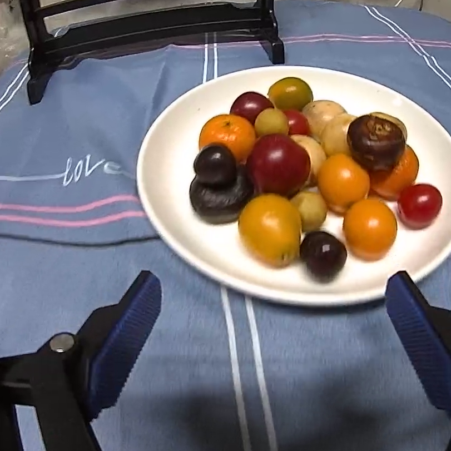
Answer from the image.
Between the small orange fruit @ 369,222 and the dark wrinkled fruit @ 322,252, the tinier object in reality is the dark wrinkled fruit.
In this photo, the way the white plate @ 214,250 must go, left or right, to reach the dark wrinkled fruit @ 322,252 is right.
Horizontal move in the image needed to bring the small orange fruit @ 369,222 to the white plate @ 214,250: left.
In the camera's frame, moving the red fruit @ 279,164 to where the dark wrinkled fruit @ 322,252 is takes 0.9 inches to the right, 2.0 inches down and 0.9 inches back.
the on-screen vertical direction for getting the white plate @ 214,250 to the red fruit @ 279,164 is up
